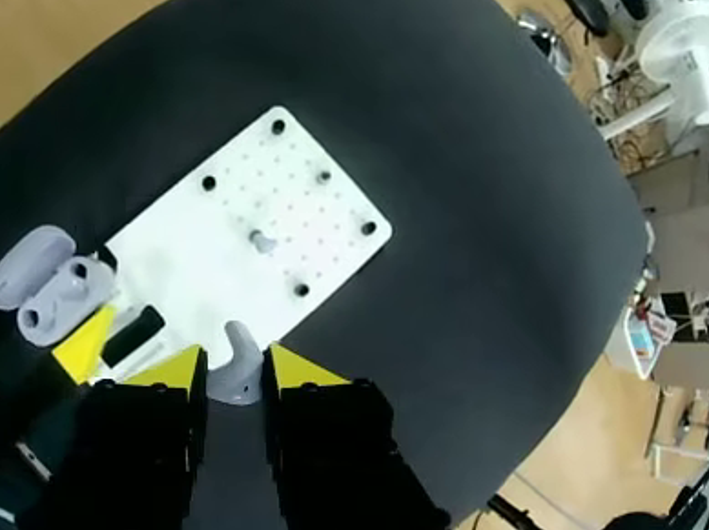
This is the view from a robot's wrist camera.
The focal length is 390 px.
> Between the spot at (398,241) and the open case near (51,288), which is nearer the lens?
The open case near (51,288).
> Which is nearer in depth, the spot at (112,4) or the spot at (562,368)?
The spot at (562,368).
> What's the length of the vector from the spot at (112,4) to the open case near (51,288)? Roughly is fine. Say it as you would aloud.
Fifty-six inches.
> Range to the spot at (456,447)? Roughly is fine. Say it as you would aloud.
Fifteen inches.
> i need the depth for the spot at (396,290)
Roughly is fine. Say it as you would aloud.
Fourteen inches.
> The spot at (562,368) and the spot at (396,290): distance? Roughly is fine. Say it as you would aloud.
Ten inches.
